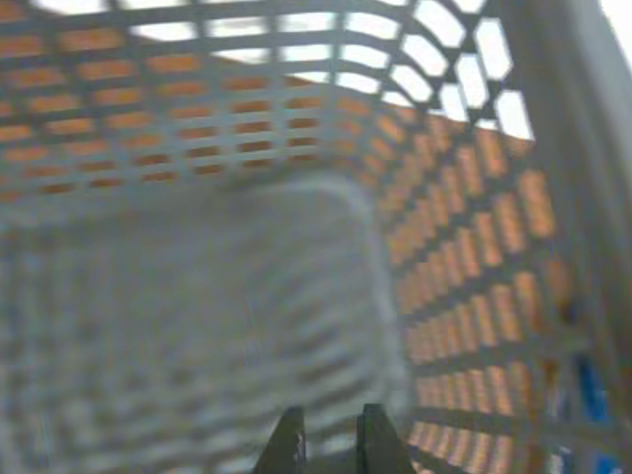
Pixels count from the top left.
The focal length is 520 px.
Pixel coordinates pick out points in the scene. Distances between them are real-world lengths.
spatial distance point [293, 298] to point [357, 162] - 11 cm
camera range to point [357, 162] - 40 cm
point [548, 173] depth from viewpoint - 19 cm
